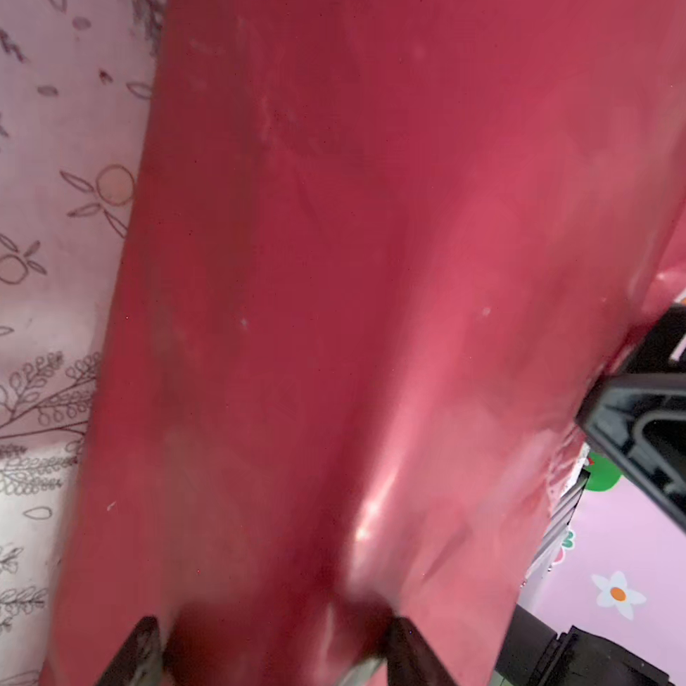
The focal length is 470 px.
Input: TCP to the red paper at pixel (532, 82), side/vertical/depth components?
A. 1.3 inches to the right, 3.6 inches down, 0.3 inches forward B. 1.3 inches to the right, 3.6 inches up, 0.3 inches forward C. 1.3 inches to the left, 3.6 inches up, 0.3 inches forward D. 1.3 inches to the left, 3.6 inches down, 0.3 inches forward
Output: B
